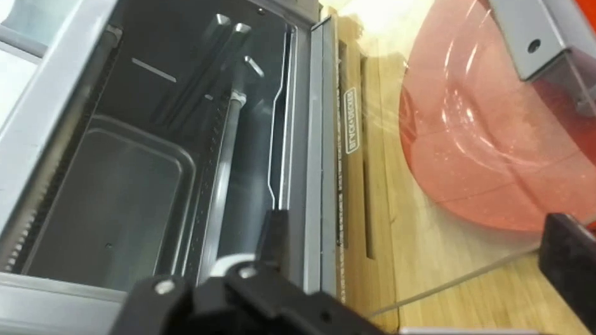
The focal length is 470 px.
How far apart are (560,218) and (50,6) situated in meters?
4.230

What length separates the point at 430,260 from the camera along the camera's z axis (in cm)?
28.5

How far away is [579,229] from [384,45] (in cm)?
32.5

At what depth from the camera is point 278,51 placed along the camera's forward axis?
0.443 meters

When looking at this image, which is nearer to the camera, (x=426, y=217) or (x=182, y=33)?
(x=426, y=217)

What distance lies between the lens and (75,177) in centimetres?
50.3

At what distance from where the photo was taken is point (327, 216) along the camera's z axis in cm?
29.6

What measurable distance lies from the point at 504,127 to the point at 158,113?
37.2 cm

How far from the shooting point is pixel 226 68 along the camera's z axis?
1.515ft

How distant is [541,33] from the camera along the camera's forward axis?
0.201m

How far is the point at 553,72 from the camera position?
0.195 meters

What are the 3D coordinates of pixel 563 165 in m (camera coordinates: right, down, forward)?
(0.130, -0.001, 0.219)

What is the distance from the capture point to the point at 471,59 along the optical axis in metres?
0.307

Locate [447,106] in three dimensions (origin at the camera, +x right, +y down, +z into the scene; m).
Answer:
(0.100, -0.040, 0.304)

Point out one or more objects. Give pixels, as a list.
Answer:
- clear door (484,131)

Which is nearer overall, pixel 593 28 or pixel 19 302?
pixel 19 302

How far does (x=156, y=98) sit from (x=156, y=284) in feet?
1.371

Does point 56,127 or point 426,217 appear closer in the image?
point 56,127
